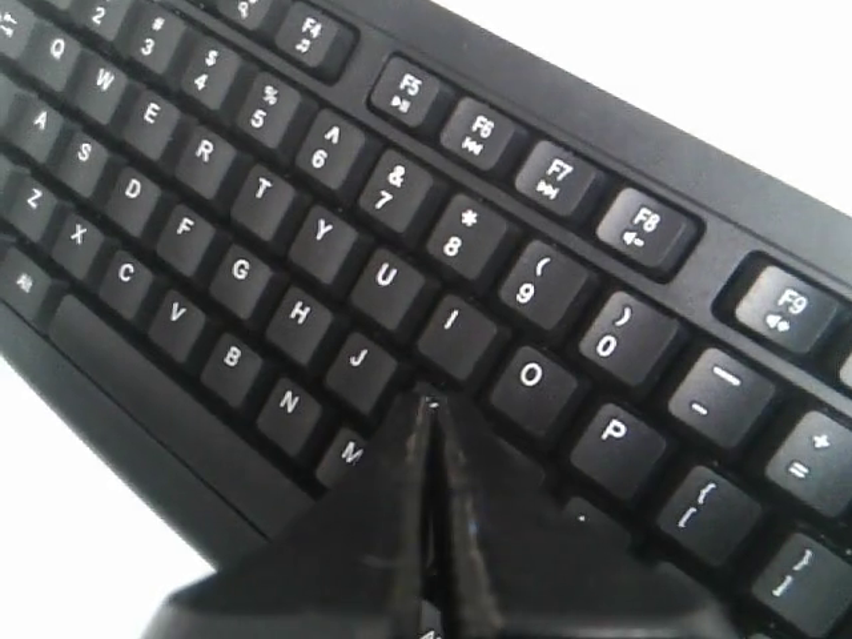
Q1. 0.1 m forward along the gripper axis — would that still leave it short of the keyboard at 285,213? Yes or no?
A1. No

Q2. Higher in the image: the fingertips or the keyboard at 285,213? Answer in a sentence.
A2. In the image, the keyboard at 285,213 appears higher than the fingertips.

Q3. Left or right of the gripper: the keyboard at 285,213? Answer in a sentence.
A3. The answer is left.

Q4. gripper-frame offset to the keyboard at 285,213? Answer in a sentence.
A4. It's 0.034 m to the left, 0.037 m up and 0.051 m forward in the gripper's frame.

